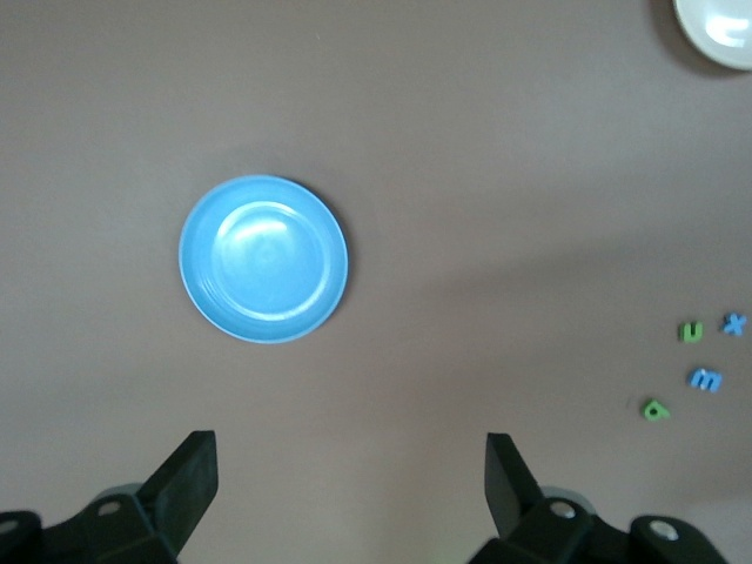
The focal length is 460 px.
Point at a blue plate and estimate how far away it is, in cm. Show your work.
Location: (262, 257)
Opposite edges: (215, 187), (311, 331)
Size in pixels = sqrt((311 - 215)^2 + (331 - 187)^2) = 173 px
True size ≈ 20.1 cm
Depth = focal length * true size / size in pixels = 460 * 20.1 / 173 = 53.4 cm
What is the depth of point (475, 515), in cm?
63.6
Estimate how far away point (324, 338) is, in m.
0.583
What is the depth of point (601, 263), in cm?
56.6
